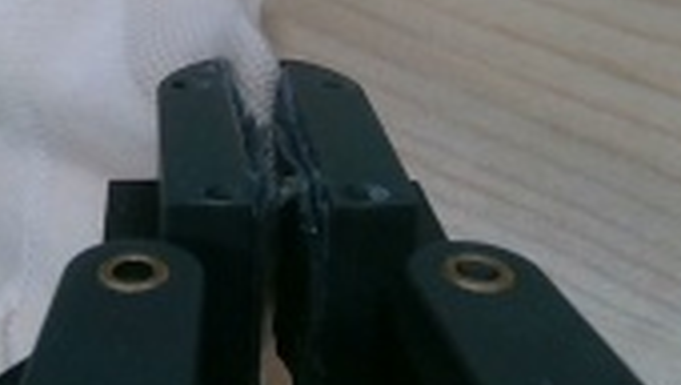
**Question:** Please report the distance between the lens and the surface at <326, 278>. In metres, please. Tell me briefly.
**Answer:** It's 0.078 m away.

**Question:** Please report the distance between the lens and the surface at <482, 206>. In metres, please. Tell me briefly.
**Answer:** It's 0.148 m away.

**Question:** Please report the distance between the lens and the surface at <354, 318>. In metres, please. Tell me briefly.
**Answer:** It's 0.079 m away.

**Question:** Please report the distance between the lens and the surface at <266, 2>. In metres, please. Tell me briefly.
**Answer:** It's 0.171 m away.

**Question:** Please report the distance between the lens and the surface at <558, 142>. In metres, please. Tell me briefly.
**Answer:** It's 0.151 m away.

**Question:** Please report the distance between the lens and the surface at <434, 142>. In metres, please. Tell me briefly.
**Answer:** It's 0.154 m away.

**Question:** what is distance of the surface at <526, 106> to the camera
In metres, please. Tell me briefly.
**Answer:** It's 0.154 m away.

